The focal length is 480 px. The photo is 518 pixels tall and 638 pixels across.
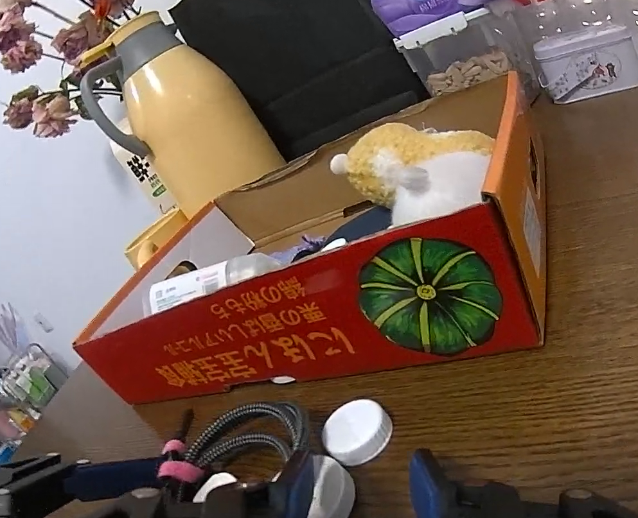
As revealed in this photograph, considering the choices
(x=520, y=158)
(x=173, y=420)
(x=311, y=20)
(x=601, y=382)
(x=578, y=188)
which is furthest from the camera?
(x=311, y=20)

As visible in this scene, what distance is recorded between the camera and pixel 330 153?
41.8 centimetres

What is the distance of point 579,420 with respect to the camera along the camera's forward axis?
140mm

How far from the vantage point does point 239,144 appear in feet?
1.742

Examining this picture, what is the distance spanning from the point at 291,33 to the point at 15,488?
1.760ft

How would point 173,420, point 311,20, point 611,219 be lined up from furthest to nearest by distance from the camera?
point 311,20 → point 173,420 → point 611,219

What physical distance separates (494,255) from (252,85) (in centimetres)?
52.3

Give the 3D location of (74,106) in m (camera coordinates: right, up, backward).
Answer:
(-0.373, 0.249, -0.642)

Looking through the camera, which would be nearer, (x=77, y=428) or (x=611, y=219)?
(x=611, y=219)

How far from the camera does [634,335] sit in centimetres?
15.5

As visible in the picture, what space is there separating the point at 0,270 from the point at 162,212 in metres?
1.234

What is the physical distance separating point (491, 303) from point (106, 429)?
0.328 metres

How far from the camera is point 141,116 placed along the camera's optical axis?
50.3cm

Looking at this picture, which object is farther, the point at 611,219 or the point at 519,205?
the point at 611,219

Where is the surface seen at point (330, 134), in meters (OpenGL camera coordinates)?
(0.012, 0.158, -0.591)

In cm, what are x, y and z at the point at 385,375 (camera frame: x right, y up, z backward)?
(3.1, -5.5, -21.8)

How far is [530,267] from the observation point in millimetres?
177

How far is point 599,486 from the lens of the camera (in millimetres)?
114

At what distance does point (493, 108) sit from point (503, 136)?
0.542 feet

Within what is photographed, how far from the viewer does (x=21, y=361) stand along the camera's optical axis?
5.275 ft

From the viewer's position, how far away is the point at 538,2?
445mm

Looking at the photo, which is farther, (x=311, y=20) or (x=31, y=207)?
(x=31, y=207)

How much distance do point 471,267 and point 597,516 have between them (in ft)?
0.355
